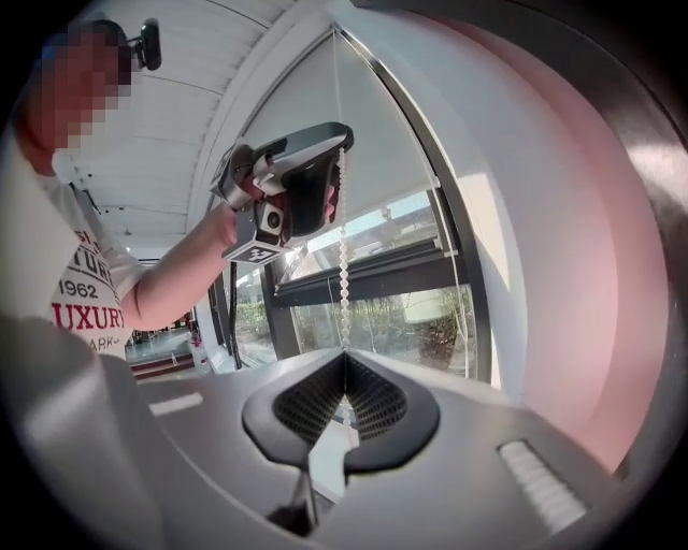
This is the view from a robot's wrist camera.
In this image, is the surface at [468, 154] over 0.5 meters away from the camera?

No

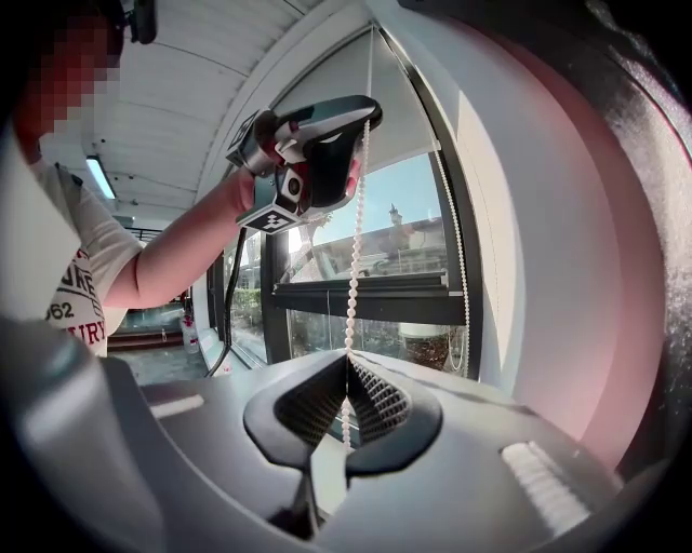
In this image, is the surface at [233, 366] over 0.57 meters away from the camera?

Yes

